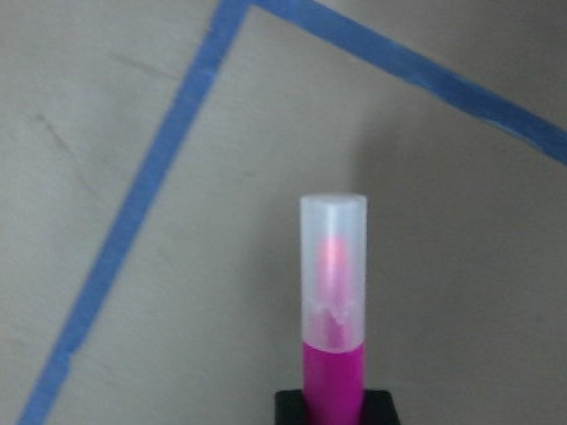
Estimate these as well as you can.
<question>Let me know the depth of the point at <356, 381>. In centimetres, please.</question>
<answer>15 centimetres</answer>
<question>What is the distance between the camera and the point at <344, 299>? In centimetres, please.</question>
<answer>15 centimetres</answer>
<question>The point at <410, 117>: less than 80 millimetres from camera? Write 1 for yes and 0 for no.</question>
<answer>0</answer>
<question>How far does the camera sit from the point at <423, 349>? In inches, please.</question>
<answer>9 inches</answer>
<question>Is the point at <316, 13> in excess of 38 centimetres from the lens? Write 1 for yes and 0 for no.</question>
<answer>0</answer>
